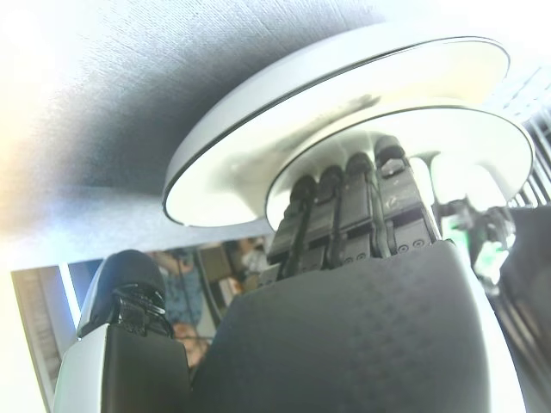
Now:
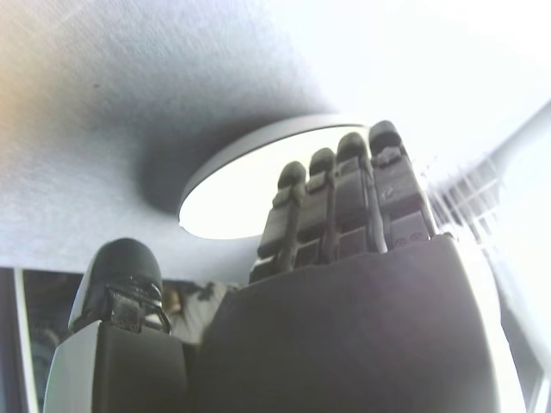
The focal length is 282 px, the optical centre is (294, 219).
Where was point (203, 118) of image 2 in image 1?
[165, 91]
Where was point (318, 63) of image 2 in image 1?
out of view
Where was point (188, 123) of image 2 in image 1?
[145, 105]
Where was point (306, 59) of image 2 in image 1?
out of view
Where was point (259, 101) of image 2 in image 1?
[247, 38]
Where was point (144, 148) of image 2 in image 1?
[107, 151]
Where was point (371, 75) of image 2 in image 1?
out of view
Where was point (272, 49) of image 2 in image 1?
out of view
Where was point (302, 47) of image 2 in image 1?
out of view
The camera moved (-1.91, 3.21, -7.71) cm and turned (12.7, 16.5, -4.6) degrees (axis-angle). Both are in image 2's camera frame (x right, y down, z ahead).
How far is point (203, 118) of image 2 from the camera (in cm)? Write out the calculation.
In image 1: (165, 91)
Lens distortion: small
Without the rotation = (165, 91) rotated by (-12.7, -16.5, 4.6) degrees = (76, 131)
Shift in x = 76 - 203 = -127 px
Pixels from centre = 76 - 294 = -218 px
Depth = (focal length * move right - pixels from centre * move ahead) / shift = (282 * (-1.91) - (-218) * (-7.71)) / (-127) = (-538.62 - 1680.78) / (-127) = -2219.4 / (-127) = 17.5 cm
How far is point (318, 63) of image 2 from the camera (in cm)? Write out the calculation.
In image 1: out of view, so can't triangulate
Depth by eye ≈ 16.9 cm
